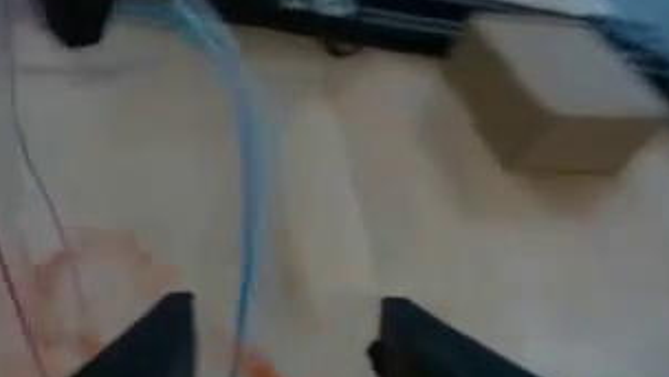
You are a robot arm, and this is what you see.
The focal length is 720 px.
closest between the point at (238,208) and the point at (491,375)	the point at (491,375)
depth to the point at (461,100)	21 in
the point at (496,170) to the point at (458,263) depth separation	3 in
camera depth of the point at (322,162)	17 in
lens-to-point at (97,367) distance	3 in
range the point at (461,100) to the point at (496,170)	3 in
